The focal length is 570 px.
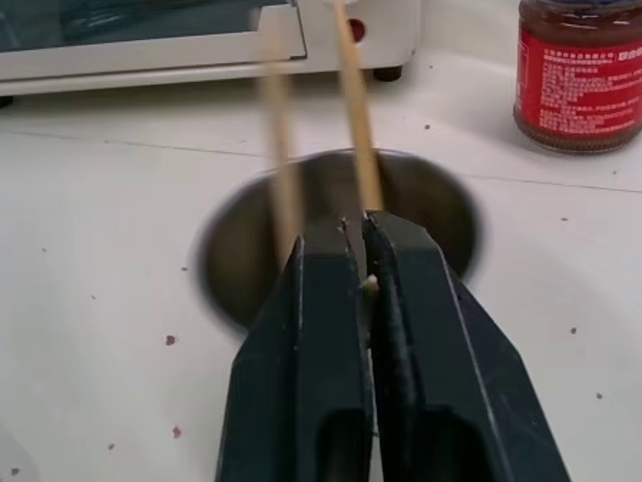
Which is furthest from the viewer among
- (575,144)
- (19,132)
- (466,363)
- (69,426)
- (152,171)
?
(19,132)

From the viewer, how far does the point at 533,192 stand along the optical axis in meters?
0.259

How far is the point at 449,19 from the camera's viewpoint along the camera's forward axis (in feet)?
1.282

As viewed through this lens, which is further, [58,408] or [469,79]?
[469,79]

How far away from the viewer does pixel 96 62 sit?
355 mm

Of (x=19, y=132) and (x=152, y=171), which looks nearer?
(x=152, y=171)

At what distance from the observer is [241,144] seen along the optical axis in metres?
0.329

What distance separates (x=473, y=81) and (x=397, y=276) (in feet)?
0.978

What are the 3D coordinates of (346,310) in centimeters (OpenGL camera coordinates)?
(0.3, -0.8, -6.9)

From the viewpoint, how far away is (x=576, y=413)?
0.180 m

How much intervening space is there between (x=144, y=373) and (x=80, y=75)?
9.19 inches

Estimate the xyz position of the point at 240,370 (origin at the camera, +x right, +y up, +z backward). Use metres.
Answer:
(-0.009, -0.015, -0.066)

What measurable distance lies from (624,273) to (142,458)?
190mm

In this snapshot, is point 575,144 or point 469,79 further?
point 469,79

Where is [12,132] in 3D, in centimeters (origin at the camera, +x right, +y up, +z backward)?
(-22.0, 7.7, -39.9)

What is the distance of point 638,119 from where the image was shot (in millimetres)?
261

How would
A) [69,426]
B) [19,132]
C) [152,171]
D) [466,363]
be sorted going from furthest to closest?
1. [19,132]
2. [152,171]
3. [69,426]
4. [466,363]

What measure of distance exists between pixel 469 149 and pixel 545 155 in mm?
37

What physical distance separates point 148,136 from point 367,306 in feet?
1.031

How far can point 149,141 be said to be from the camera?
1.164 ft

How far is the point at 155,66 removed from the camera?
1.137ft

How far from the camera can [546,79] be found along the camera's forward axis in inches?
10.03

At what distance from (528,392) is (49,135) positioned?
395 mm
